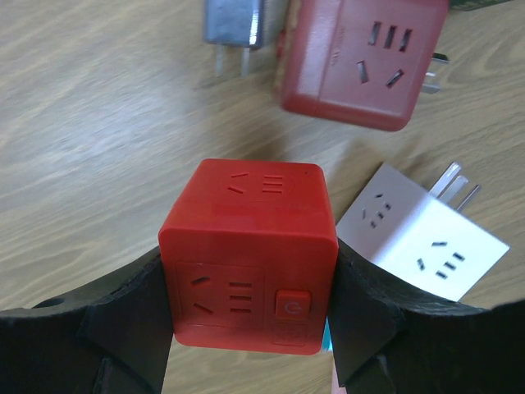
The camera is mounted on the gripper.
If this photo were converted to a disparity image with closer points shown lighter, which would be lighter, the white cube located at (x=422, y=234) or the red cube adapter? the red cube adapter
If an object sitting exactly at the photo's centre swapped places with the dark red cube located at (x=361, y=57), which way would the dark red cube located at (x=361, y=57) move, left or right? left
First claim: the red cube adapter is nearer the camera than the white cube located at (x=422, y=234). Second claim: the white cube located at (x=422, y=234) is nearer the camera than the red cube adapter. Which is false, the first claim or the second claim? the second claim
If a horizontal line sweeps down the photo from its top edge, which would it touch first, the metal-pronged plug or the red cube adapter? the metal-pronged plug
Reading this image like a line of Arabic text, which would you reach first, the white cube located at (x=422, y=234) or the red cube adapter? the white cube
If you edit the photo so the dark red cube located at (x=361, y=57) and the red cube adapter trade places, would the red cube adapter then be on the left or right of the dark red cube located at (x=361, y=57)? right
